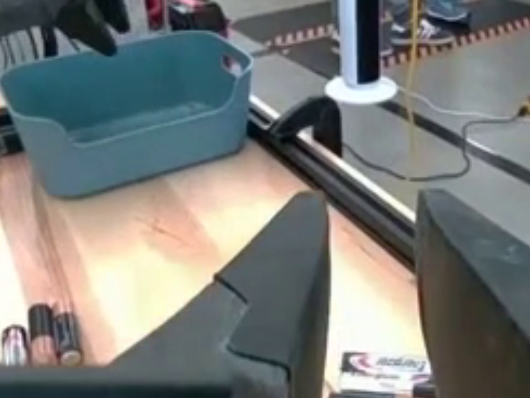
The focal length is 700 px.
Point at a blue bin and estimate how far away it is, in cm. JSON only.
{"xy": [130, 113], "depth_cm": 68.6}
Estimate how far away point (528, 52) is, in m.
3.247
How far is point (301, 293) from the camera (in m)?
0.071
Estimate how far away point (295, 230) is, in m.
0.088
